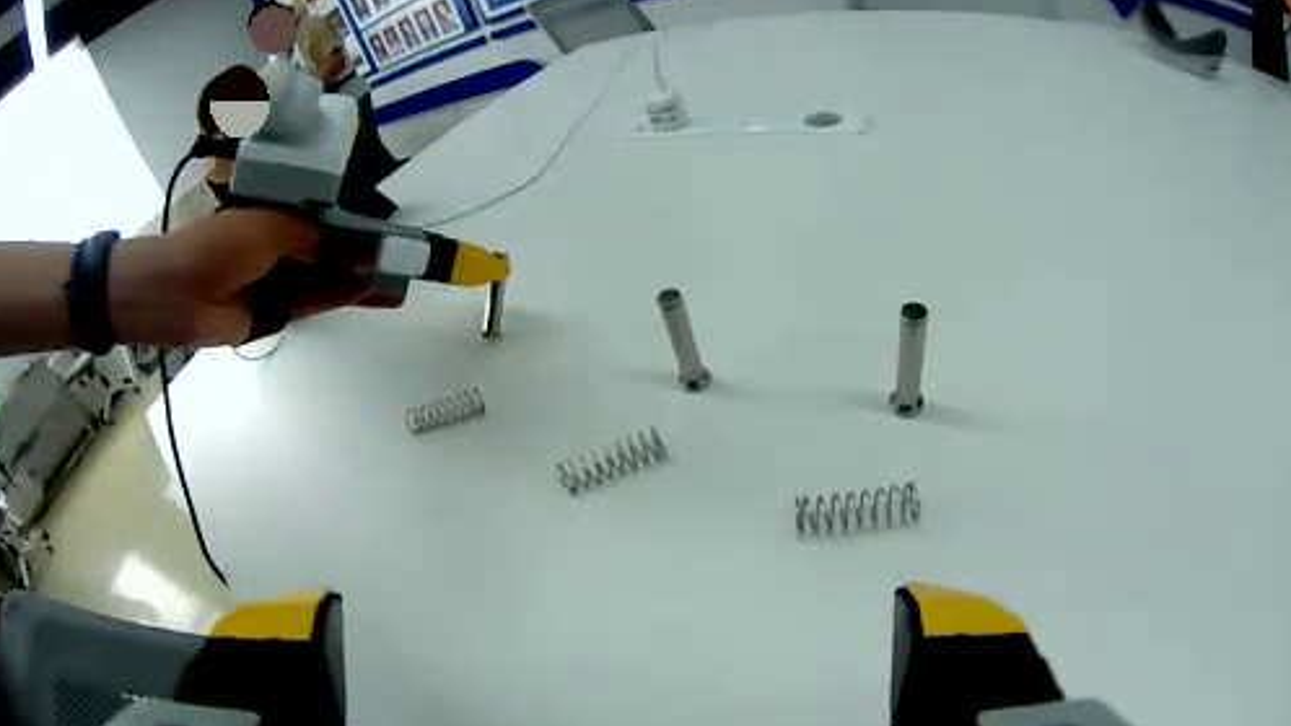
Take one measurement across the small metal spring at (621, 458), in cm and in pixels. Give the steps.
Actual size ≈ 5.3 cm
Edge pixels: (560, 481), (662, 443)
Size in pixels = √((662 − 560)² + (481 − 443)²) = 109 px
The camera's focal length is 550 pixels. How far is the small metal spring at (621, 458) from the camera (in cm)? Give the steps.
Depth = focal length × actual size / size in pixels = 550 × 5.3 / 109 = 26.7 cm
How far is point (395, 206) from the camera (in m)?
0.682
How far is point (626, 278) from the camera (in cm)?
37.9
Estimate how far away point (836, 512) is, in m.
0.202
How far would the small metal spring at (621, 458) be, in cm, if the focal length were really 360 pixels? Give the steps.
Depth = focal length × actual size / size in pixels = 360 × 5.3 / 109 = 17.5 cm
